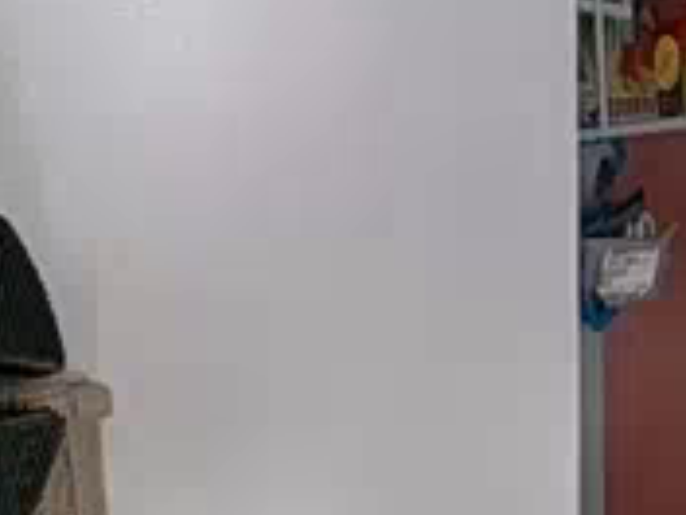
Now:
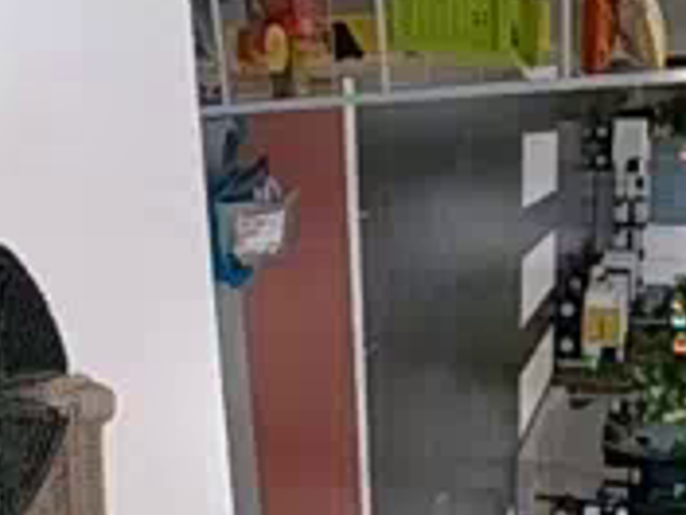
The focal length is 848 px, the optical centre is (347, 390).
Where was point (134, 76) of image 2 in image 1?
[496, 46]
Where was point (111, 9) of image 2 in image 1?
out of view
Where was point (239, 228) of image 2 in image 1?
[607, 266]
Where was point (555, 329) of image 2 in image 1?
out of view
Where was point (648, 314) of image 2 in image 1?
out of view
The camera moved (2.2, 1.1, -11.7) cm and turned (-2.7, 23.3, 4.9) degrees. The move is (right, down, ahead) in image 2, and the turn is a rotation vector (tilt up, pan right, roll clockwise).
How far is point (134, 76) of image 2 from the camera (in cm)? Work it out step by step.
In image 1: (496, 46)
Lens distortion: small
Without the rotation = (496, 46) rotated by (2.7, -23.3, -4.9) degrees = (112, -6)
Parallax in y = -6 - 76 = -82 px
Pixels from centre = -6 - 390 = -396 px
Depth = (focal length * move down - pixels from centre * move ahead) / parallax = (848 * 1.1 - (-396) * (-11.7)) / (-82) = (932.8 - 4633.2) / (-82) = -3700.4 / (-82) = 45.1 cm
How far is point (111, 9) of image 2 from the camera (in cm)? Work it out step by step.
In image 1: out of view, so can't triangulate
Estimated depth ~ 42.8 cm
